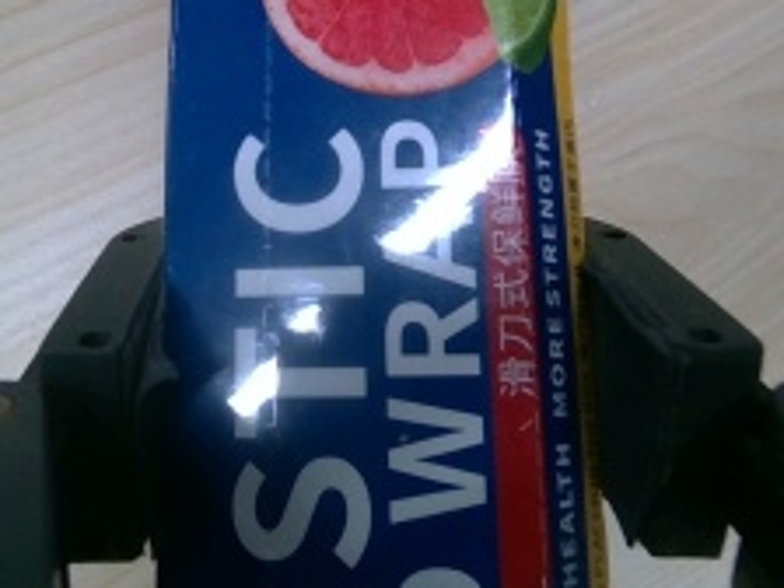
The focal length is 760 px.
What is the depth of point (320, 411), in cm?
7.9
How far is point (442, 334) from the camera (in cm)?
8.0
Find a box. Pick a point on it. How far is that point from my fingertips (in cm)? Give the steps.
Where the fingertips would meet: pixel (359, 274), depth ≈ 11.4 cm
Box: pixel (379, 502), depth ≈ 7.7 cm
Ahead = object depth - fingertip depth = 7.7 - 11.4 = -3.7 cm
Right of the fingertips ≈ -0.1 cm
Down from the fingertips ≈ 2.1 cm
Total distance = √(ahead² + right² + down²) = √((-3.7)² + (-0.1)² + 2.1²) = 4.3 cm
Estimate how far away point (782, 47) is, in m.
0.22
